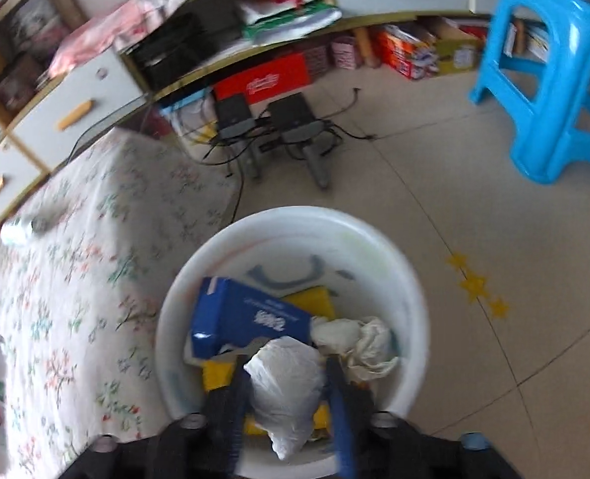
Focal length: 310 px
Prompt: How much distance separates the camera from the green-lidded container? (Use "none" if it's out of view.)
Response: none

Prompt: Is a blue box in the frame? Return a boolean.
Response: true

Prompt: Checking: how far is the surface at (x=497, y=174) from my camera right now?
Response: around 57.5 centimeters

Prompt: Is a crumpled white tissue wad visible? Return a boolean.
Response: true

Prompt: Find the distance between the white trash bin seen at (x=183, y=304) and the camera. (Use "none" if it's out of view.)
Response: around 22.1 centimeters

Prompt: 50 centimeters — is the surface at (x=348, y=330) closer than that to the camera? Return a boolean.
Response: true

